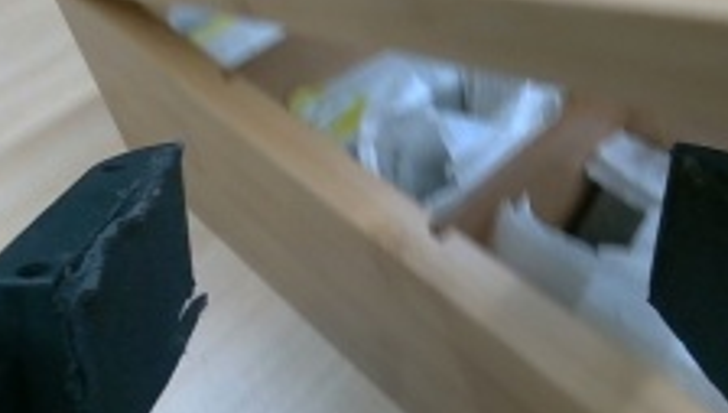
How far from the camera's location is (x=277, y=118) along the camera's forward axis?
0.16m

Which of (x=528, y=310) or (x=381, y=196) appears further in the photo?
(x=381, y=196)

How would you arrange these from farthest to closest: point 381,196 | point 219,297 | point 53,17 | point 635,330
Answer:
point 53,17
point 219,297
point 381,196
point 635,330

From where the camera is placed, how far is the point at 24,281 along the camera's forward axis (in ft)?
0.23

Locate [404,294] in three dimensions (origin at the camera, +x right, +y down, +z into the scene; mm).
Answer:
(8, 18, 141)

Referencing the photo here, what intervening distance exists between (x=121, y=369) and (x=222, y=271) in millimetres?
146

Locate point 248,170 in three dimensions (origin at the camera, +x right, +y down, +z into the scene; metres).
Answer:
(-0.028, -0.009, 0.170)

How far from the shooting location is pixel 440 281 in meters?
0.13

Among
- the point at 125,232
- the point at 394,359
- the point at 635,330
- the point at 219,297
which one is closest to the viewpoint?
the point at 125,232

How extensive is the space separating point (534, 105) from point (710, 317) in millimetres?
96

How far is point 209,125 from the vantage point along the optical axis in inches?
6.81

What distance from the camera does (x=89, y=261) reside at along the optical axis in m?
0.07

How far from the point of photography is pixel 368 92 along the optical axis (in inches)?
7.60

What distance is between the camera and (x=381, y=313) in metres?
0.16

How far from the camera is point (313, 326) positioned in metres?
0.21

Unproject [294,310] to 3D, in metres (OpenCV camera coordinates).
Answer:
(-0.021, 0.031, 0.214)

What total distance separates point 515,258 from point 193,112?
89 millimetres

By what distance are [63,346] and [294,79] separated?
127 millimetres

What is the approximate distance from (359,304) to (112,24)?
0.10m

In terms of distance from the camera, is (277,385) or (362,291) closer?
(362,291)

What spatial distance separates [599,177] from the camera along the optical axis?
0.554 feet

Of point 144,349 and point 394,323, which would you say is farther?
point 394,323

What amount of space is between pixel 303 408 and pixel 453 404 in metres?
0.05
